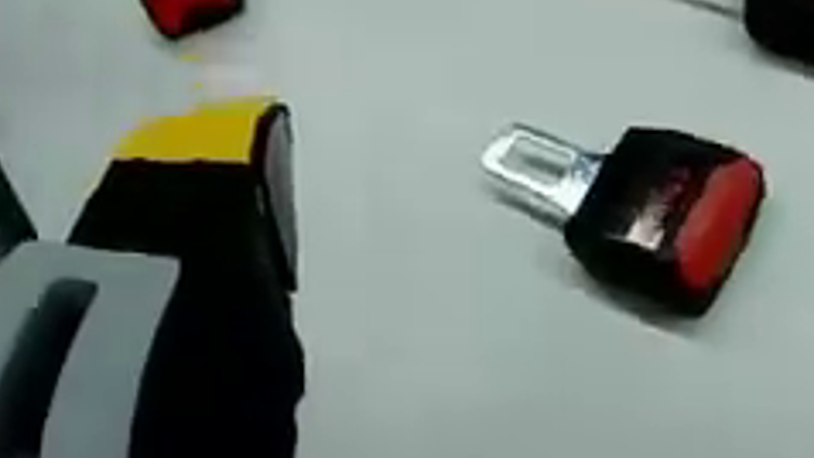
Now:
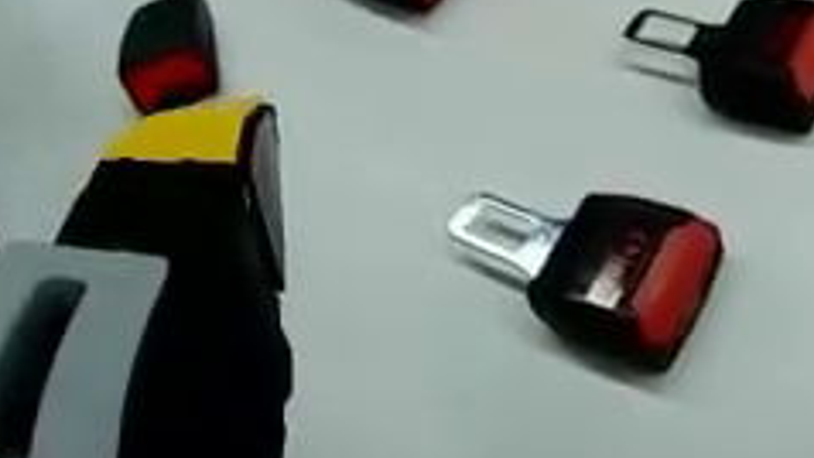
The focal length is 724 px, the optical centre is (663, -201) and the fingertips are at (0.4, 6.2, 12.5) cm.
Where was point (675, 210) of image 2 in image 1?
[719, 147]
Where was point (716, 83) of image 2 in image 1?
[761, 17]
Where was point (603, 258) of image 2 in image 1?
[645, 196]
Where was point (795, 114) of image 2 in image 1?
out of view
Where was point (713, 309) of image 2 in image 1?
[753, 252]
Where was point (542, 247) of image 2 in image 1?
[579, 183]
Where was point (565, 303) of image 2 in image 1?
[604, 242]
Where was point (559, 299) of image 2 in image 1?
[597, 238]
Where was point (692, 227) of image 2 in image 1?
[737, 165]
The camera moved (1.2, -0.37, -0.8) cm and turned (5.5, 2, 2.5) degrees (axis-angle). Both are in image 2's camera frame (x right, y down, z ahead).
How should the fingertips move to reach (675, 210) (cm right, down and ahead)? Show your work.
Match in image 1: (719, 147)
Lens distortion: too large to triangulate
Depth by eye ≈ 19.4 cm
Right of the camera ≈ 0.4 cm
Down from the camera ≈ 12.5 cm
Offset = (right, down, depth) − fingertips = (0.4, 12.5, 19.4) − (0.4, 6.2, 12.5) = (0.0, 6.3, 6.9) cm
Would closing now pinch that exact spot? no
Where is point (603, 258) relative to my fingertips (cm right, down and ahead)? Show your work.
Match in image 1: (645, 196)
Lens distortion: too large to triangulate
Depth by eye ≈ 17.9 cm
Right of the camera ≈ -1.7 cm
Down from the camera ≈ 13.3 cm
Offset = (right, down, depth) − fingertips = (-1.7, 13.3, 17.9) − (0.4, 6.2, 12.5) = (-2.1, 7.1, 5.4) cm
Would closing now pinch that exact spot? no
